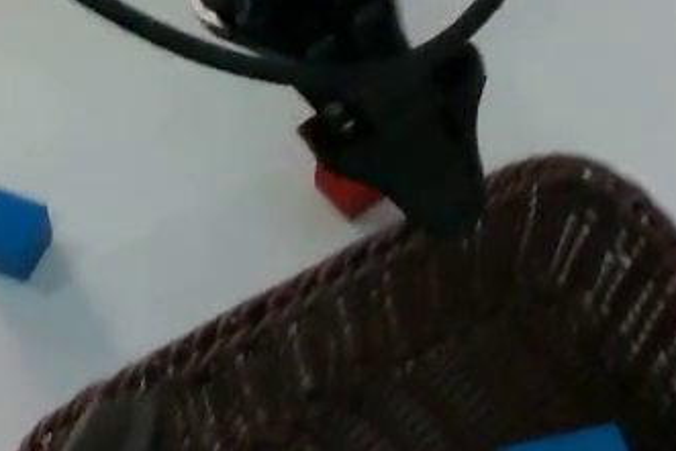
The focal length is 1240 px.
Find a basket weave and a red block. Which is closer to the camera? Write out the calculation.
Basket weave: pixel (335, 413), depth ≈ 53.6 cm
Red block: pixel (354, 198), depth ≈ 59.7 cm
Compare the depths: 53.6 < 59.7
Closer to the camera: basket weave
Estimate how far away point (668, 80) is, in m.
0.666
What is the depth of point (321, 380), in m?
0.529
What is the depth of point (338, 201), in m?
0.608
